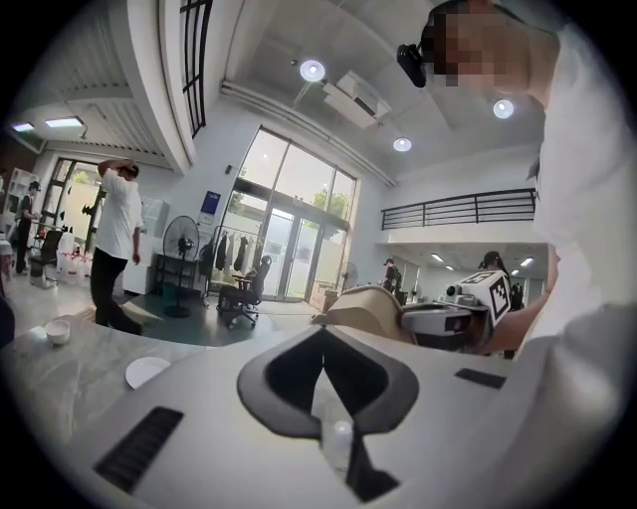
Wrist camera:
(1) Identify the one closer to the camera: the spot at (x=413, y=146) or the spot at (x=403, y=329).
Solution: The spot at (x=403, y=329).
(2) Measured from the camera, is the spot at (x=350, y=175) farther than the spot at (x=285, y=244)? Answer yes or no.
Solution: Yes.
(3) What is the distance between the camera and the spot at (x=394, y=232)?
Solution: 4.82 metres.
